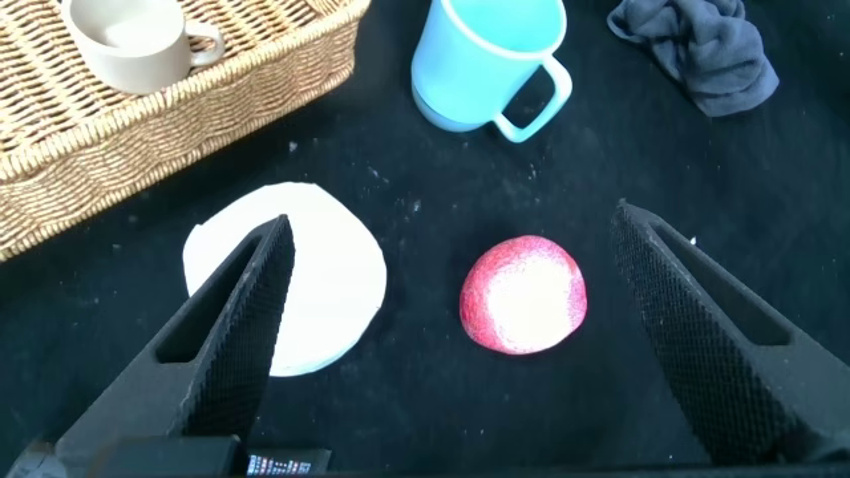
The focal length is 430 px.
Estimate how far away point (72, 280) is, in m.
0.225
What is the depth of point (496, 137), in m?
0.324
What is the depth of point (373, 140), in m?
0.297
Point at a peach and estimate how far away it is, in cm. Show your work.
Location: (523, 295)
Edges: (459, 311), (583, 280)
Size in pixels = √((583 − 459)² + (311 − 280)²) = 128 px
Real size ≈ 7.2 cm
Distance from the camera = focal length × real size ÷ size in pixels = 430 × 7.2 ÷ 128 = 24.2 cm
